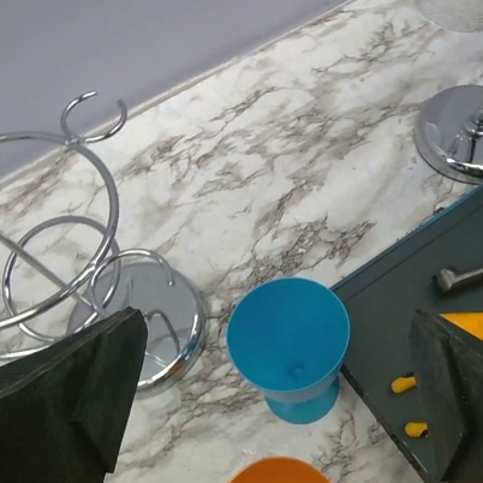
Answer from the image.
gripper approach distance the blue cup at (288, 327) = 12.2 cm
